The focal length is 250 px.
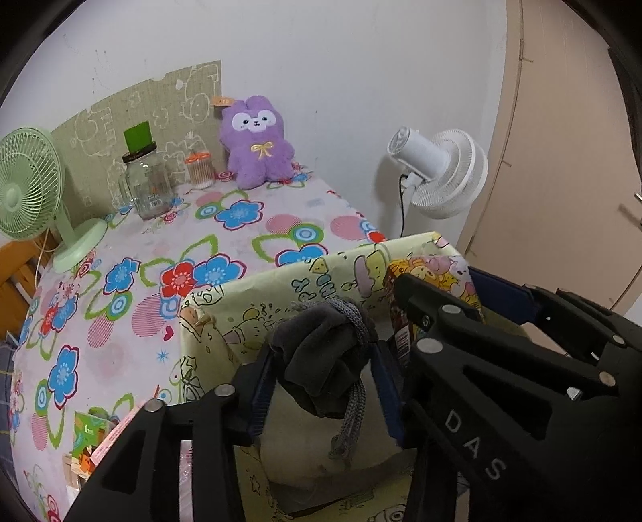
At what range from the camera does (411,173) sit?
1.953 ft

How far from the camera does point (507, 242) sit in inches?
34.55

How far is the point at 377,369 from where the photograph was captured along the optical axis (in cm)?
9.2

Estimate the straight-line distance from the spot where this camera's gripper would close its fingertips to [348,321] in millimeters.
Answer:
31

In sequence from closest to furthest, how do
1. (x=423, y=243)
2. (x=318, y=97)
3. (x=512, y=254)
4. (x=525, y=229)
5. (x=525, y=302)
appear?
(x=525, y=302) < (x=423, y=243) < (x=318, y=97) < (x=525, y=229) < (x=512, y=254)

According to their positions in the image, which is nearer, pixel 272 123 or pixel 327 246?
pixel 327 246

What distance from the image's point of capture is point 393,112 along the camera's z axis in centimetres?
59.0

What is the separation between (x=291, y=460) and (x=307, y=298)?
108 mm

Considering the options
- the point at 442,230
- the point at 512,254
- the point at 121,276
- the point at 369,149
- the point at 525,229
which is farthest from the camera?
the point at 442,230

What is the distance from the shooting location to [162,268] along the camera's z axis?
29.0 centimetres

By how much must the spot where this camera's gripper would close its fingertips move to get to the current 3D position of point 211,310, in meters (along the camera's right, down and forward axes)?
(-0.068, -0.016, 0.010)

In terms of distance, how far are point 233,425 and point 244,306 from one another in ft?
0.312

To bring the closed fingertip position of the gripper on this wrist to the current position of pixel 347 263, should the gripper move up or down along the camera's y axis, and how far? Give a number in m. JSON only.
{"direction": "up", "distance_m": 0.046}

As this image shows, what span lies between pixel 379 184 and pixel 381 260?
2.263ft

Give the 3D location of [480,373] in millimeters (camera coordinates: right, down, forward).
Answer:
(36, 22, 46)

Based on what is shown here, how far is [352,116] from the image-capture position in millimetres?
563

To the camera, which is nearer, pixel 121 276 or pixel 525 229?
pixel 121 276

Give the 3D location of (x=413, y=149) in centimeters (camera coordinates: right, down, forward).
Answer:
(22.1, -32.4, 52.0)

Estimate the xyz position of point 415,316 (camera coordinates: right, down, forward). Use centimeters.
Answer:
(3.8, 1.5, 9.8)

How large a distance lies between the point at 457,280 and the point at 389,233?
0.883 m

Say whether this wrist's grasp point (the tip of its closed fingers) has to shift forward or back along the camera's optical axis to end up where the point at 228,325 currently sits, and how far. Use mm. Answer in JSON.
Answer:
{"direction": "forward", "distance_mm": 24}

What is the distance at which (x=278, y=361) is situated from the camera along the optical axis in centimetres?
9.6

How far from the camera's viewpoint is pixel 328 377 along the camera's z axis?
95mm

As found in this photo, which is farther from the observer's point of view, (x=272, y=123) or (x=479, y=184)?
(x=479, y=184)

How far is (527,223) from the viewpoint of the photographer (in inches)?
29.35

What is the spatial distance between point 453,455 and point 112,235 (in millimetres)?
570

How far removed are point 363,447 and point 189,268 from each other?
0.941ft
